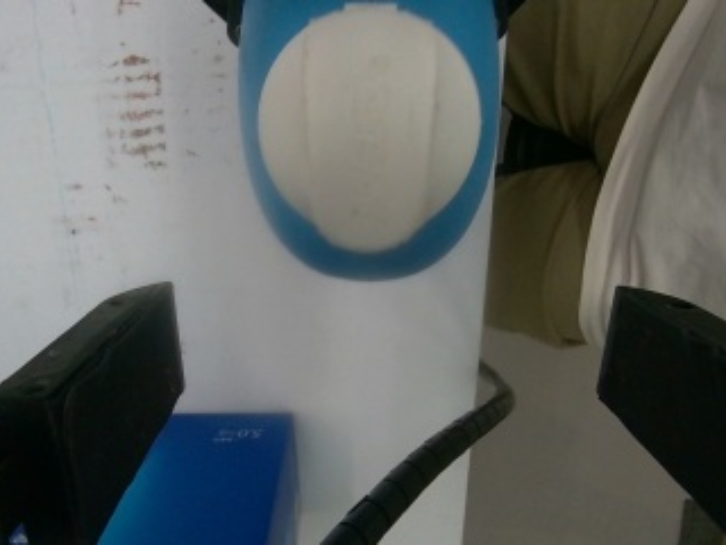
lens-to-spot at (554, 271) distance (m):
0.459
range the spot at (85, 169) to the spot at (520, 498) (m):
1.204
depth to the spot at (507, 241) (m):
0.493
camera range to the spot at (520, 498) (m):
1.194
3D distance between the spot at (659, 334) and the spot at (507, 241) (m):
0.422
the spot at (123, 203) minus the spot at (659, 334) depth (m):
0.251
range to the spot at (597, 514) (m):
1.209
